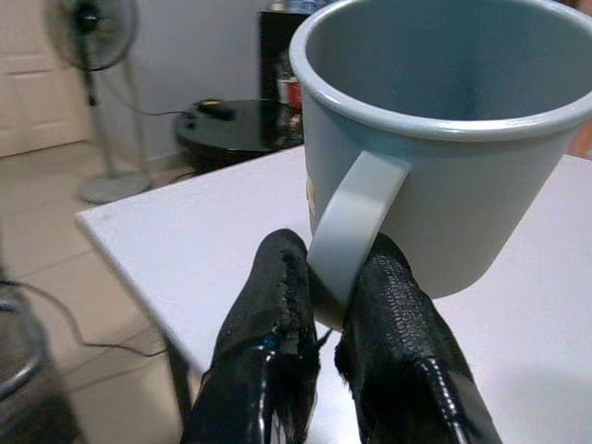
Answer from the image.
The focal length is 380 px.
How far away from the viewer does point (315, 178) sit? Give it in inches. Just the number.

5

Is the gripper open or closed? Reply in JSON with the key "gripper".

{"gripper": "closed"}

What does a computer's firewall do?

Blocks unwanted network traffic

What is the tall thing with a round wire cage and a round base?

It is a standing fan.

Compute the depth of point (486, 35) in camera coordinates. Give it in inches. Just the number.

5

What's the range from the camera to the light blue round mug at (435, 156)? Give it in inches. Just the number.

3

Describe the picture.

A gripper with black fingers holds a pale blue-grey mug by its handle above a white table, with a fan, a door and a dark round table in the background.

